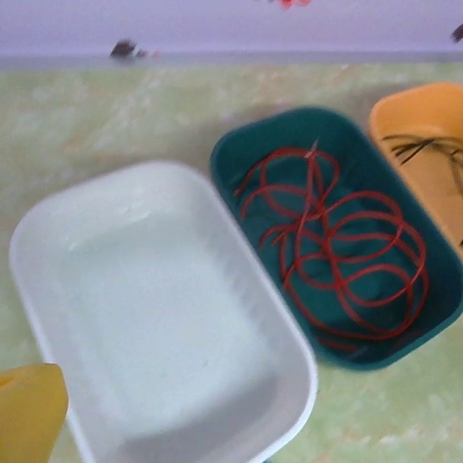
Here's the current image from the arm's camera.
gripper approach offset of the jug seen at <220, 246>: No jug visible.
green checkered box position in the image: Not in view.
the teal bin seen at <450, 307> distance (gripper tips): 29.7 cm.
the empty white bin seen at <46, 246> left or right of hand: Left.
